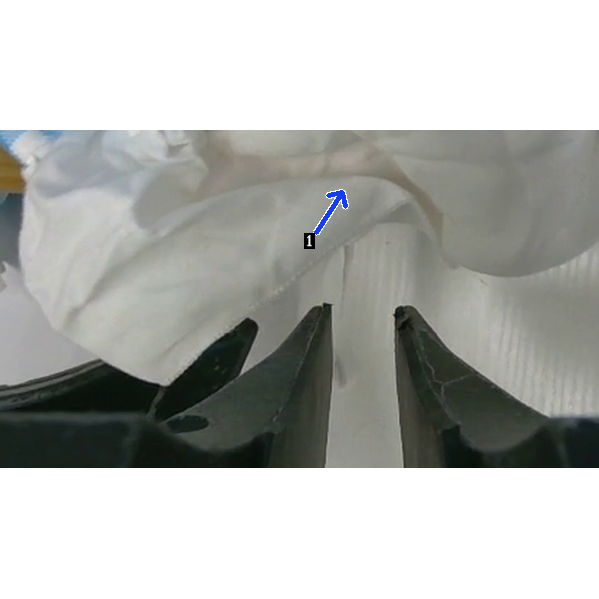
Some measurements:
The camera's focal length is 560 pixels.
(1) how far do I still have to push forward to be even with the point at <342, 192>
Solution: About 0.4 inches.
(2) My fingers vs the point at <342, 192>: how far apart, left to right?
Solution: 0.2 inches to the left.
